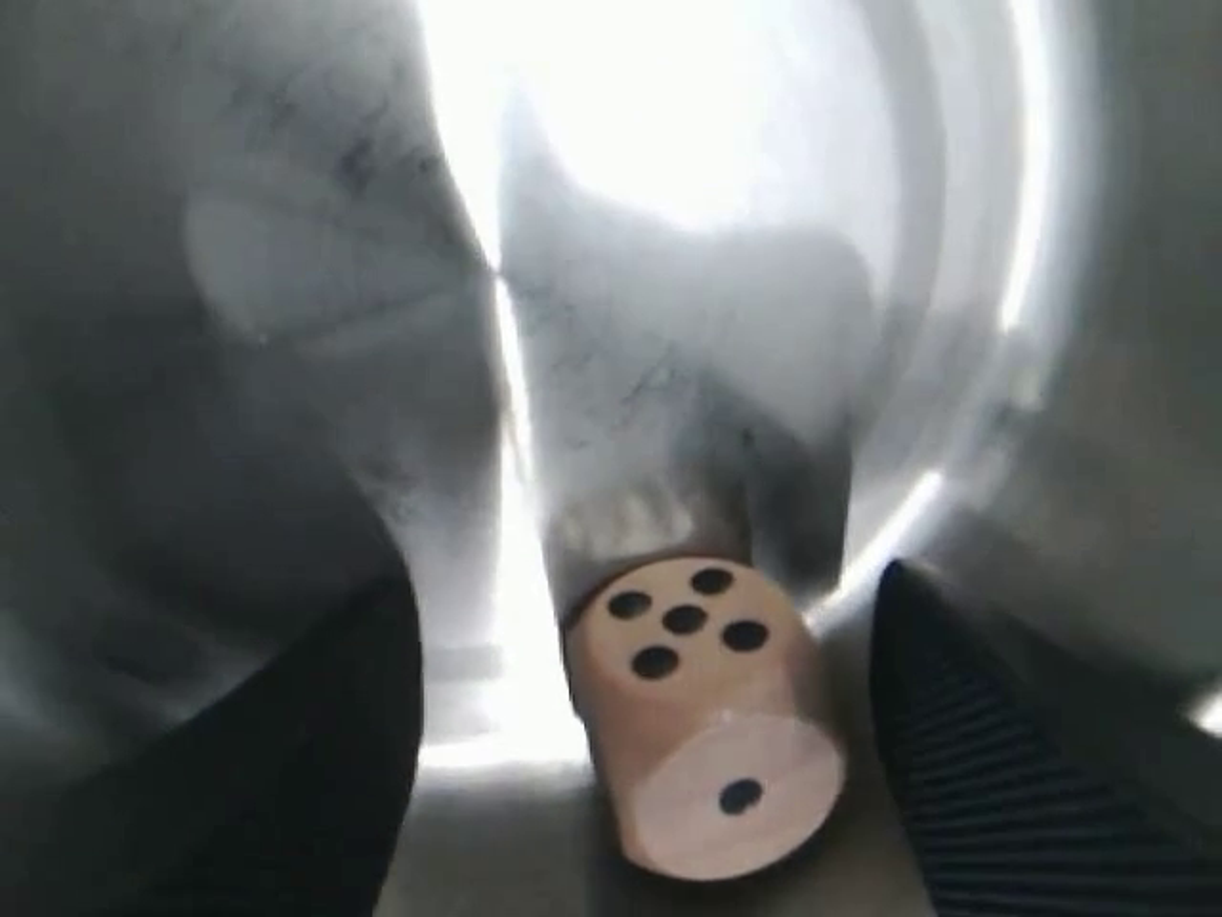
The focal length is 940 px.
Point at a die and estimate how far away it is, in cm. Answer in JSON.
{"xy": [694, 658], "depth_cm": 11.1}
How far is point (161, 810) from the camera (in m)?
0.067
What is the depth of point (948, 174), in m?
0.121
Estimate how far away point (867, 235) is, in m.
0.122
